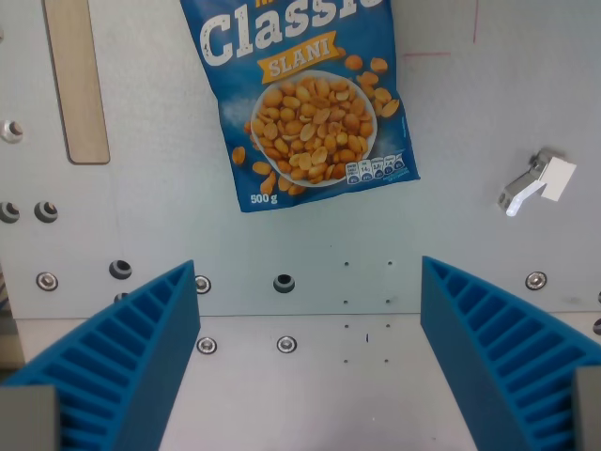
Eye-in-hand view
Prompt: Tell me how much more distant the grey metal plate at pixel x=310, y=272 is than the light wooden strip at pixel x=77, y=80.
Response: Just about 68 millimeters.

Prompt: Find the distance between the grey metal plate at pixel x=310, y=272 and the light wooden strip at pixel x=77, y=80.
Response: 232 millimeters or so.

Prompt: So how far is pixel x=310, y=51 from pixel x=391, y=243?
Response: It comes to 176 millimeters.

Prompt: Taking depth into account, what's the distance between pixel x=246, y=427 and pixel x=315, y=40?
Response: Approximately 364 millimeters.

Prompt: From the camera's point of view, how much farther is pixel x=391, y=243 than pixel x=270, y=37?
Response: Something like 102 millimeters.

